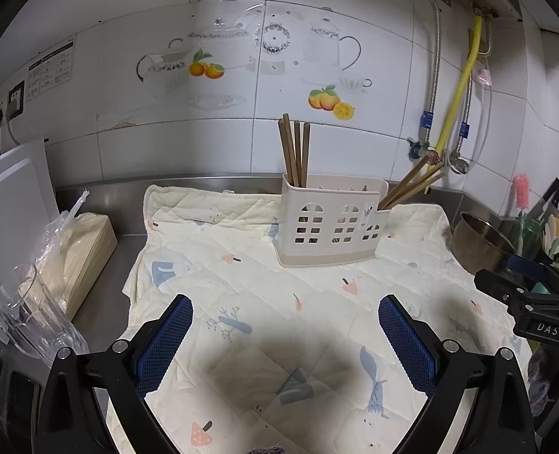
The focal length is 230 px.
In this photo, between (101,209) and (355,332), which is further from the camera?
(101,209)

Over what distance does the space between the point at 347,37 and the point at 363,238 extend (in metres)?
0.397

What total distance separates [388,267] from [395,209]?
0.177 meters

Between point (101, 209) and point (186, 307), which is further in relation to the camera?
point (101, 209)

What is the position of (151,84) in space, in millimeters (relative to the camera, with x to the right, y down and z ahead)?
(-236, -262, 317)

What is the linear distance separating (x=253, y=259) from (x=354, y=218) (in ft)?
0.597

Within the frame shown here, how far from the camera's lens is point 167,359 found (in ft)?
0.250

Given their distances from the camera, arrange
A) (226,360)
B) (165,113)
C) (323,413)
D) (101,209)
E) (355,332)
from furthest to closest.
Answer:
(101,209), (165,113), (355,332), (226,360), (323,413)

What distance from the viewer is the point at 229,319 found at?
0.923 feet

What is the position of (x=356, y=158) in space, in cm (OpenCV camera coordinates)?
(16.7, -15.0, 47.0)

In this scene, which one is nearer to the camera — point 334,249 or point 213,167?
point 334,249

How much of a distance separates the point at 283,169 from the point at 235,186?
0.338 feet

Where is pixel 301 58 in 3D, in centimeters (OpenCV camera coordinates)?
(3.8, -31.1, 34.5)

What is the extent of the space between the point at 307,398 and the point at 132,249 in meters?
0.401

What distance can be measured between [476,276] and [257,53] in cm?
44.9

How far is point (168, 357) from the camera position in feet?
0.255

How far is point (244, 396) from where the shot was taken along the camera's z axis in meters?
0.194

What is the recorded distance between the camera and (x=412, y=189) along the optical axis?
33.9 cm

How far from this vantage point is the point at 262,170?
45.1 cm

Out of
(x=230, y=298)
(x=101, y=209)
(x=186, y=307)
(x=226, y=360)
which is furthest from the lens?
(x=101, y=209)

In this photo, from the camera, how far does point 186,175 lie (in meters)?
0.413

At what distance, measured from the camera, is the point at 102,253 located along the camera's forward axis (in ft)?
1.100

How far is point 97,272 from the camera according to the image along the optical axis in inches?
12.21
